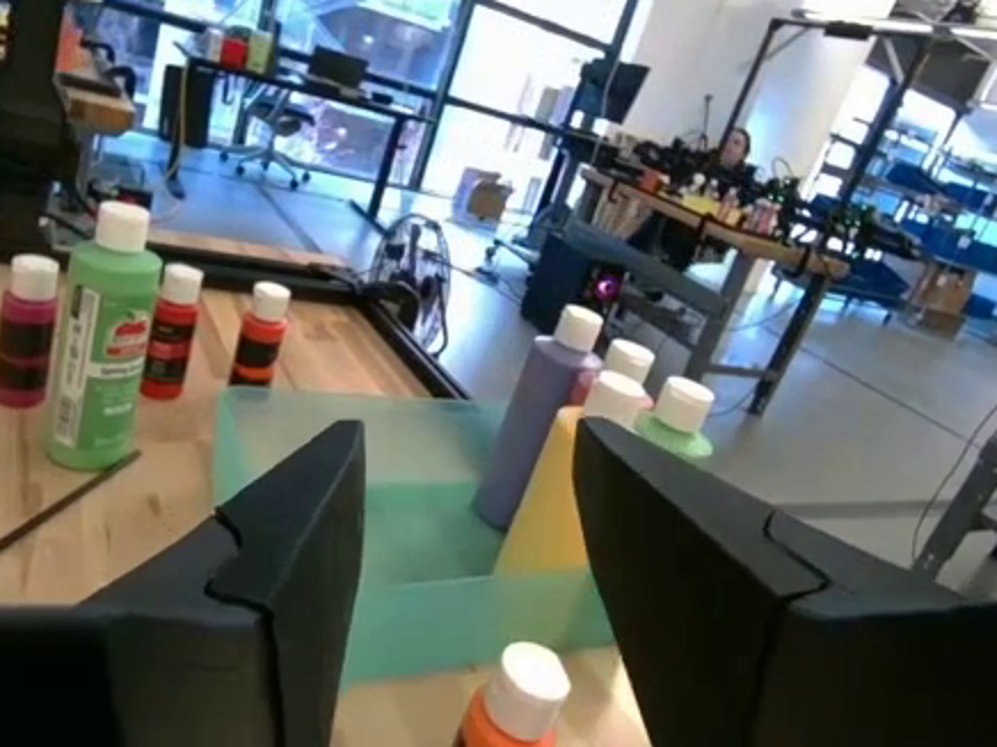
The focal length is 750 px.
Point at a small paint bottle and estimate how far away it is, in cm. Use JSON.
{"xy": [174, 325], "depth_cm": 53.7}
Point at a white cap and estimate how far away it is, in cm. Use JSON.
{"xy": [524, 693], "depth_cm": 25.9}
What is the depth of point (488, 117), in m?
5.141
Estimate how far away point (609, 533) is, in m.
0.094
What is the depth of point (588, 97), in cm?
405.5
